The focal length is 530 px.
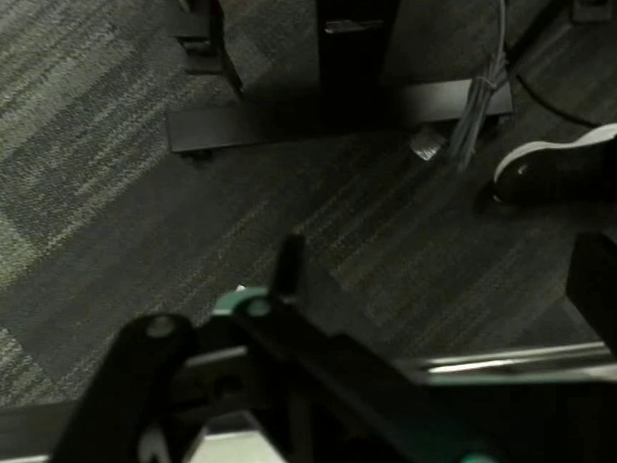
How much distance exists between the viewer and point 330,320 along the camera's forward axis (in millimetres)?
1015

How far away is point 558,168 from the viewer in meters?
0.912

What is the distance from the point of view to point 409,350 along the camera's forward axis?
100.0 cm

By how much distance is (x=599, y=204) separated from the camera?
1006mm

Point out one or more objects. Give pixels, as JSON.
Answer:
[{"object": "shoe", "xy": [554, 170]}, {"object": "shiny metal bar", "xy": [518, 362]}]

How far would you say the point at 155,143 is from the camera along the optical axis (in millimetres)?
1060

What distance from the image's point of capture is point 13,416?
0.193m

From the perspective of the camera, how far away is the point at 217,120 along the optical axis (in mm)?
1007

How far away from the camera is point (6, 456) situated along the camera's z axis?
0.188 meters
